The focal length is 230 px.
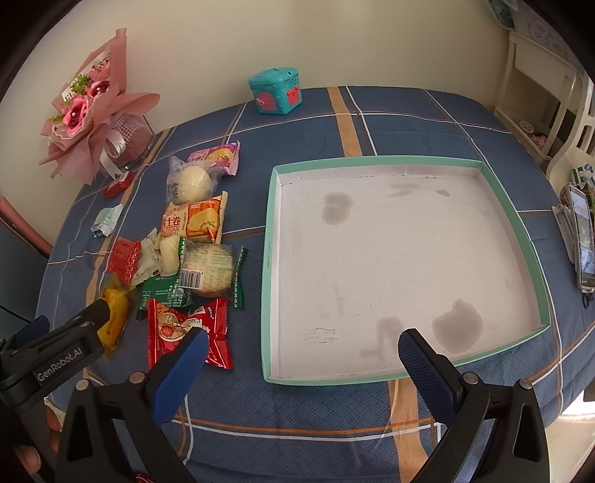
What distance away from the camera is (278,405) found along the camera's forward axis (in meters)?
0.167

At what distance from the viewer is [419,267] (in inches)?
8.02

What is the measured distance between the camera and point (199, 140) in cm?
37.9

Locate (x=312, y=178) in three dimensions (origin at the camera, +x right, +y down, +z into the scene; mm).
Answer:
(13, -104, 269)

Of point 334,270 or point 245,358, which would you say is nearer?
point 245,358

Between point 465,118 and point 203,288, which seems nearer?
point 203,288

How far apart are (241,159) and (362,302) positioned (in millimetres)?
270

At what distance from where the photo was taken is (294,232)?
24.3 centimetres

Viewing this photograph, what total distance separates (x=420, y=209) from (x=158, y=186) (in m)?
0.415

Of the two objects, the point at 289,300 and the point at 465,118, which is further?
the point at 465,118

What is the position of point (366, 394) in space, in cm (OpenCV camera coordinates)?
(5.4, 11.0, 16.2)

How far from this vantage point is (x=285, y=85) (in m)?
0.317

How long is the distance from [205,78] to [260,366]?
22.82 inches

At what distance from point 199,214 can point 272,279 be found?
0.116 metres

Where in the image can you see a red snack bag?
(184, 328)

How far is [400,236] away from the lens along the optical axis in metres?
0.221

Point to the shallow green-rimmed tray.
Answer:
[273, 268]

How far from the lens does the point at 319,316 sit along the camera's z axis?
0.200 meters

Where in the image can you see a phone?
[582, 238]

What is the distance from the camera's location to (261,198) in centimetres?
27.4
